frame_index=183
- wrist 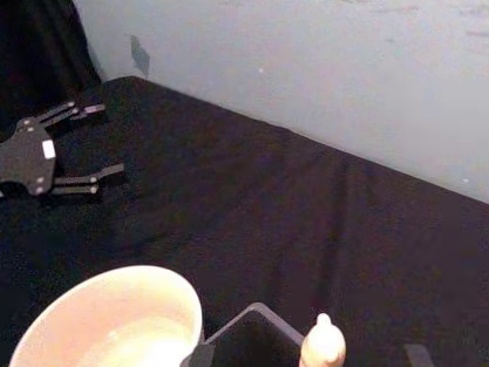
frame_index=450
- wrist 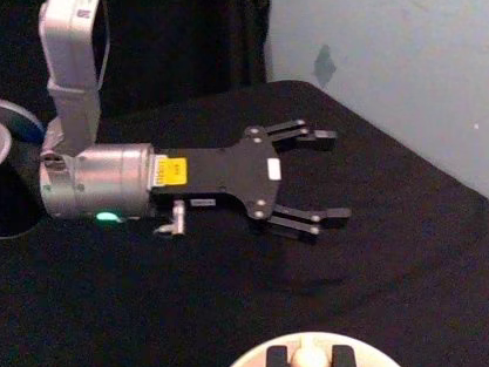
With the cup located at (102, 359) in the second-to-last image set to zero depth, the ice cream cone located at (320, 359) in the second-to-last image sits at -19.1 cm.
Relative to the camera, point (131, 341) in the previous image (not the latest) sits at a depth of 36.8 cm.
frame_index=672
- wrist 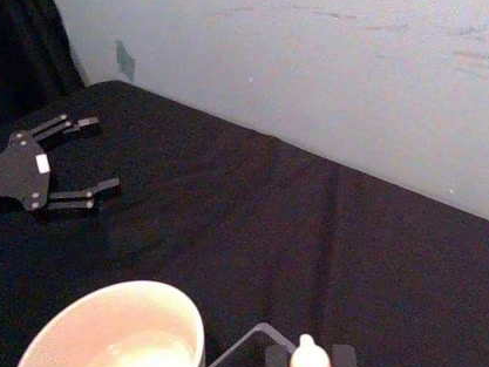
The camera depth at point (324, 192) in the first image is 48.6 cm.
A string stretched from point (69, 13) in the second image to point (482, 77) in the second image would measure 42.3 cm.
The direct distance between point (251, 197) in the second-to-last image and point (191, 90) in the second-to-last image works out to 66.2 cm.
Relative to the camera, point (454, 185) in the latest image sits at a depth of 44.3 cm.
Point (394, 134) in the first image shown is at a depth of 47.5 cm.
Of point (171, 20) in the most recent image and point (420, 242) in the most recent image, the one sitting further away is point (171, 20) in the most recent image.
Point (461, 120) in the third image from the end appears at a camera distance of 40.4 cm.
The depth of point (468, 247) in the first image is 37.8 cm.
